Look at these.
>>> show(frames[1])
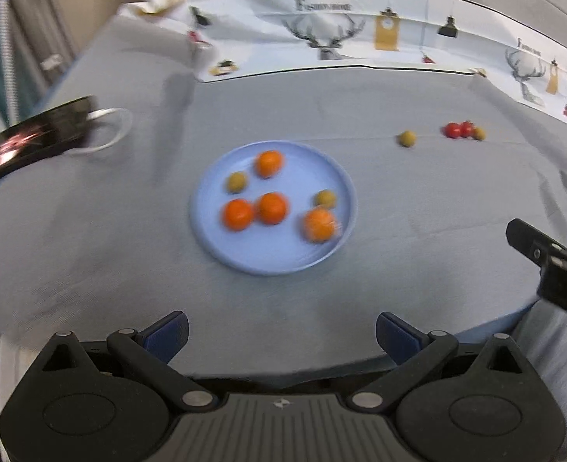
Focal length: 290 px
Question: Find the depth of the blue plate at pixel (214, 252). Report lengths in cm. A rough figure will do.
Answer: 32 centimetres from the camera.

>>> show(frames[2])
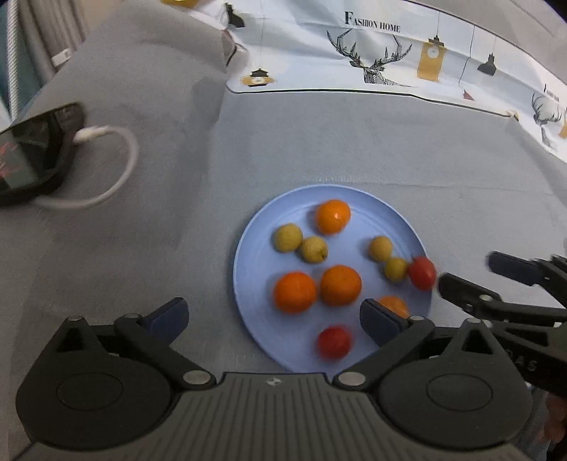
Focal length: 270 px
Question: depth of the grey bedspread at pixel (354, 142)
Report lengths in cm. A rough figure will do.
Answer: The depth is 35 centimetres.

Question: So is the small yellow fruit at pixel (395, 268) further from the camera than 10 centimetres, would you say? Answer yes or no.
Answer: Yes.

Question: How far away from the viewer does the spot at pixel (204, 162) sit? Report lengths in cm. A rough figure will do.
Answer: Approximately 29 centimetres.

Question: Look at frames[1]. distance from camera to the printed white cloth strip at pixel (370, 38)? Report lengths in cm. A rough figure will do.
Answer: Depth: 57 centimetres.

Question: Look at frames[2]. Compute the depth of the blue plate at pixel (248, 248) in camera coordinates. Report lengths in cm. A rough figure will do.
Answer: Looks like 25 centimetres.

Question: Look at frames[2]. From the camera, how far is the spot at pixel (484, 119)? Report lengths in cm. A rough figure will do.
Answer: I'd say 40 centimetres.

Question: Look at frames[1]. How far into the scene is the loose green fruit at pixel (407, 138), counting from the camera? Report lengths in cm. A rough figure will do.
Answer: Its depth is about 43 centimetres.

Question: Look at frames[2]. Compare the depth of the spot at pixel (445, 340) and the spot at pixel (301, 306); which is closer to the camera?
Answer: The closer one is the spot at pixel (445, 340).

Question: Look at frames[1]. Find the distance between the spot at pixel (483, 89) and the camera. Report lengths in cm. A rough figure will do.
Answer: Approximately 51 centimetres.

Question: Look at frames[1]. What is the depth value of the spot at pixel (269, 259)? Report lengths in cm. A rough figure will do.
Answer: Maybe 34 centimetres.

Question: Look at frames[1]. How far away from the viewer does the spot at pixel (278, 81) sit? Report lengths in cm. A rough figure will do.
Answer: 52 centimetres.

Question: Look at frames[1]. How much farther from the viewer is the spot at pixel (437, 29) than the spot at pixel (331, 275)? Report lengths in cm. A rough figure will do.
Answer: The gap is 19 centimetres.

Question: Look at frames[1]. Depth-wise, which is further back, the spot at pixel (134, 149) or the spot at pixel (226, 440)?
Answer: The spot at pixel (134, 149) is the farther one.

